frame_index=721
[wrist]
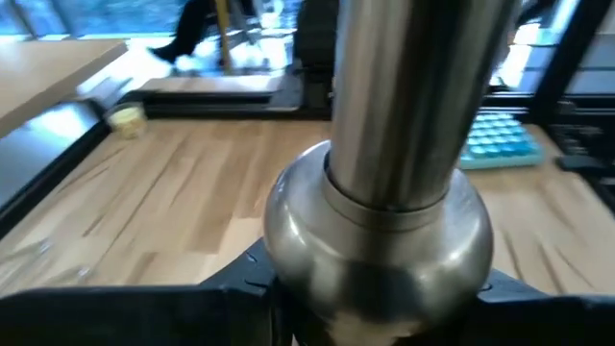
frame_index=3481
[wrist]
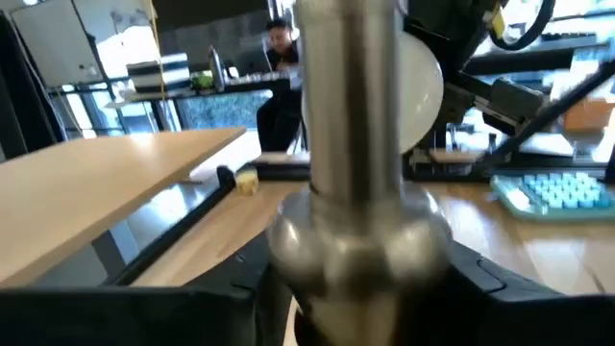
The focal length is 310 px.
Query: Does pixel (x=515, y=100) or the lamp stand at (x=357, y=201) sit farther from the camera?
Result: Pixel (x=515, y=100), by depth.
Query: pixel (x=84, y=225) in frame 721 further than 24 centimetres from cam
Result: Yep.
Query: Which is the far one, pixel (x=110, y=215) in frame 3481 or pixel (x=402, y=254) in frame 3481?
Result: Looks like pixel (x=110, y=215) in frame 3481.
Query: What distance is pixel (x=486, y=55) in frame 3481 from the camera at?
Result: Around 76.9 centimetres.
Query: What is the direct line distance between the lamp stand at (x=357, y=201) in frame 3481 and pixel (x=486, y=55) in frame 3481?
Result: About 88.0 centimetres, straight-line.
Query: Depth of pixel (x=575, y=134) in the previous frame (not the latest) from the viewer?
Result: Depth: 50.3 centimetres.
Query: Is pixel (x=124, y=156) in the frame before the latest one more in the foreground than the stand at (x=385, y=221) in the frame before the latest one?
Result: Nope.
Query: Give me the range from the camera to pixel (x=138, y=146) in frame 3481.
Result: 90.3 centimetres.
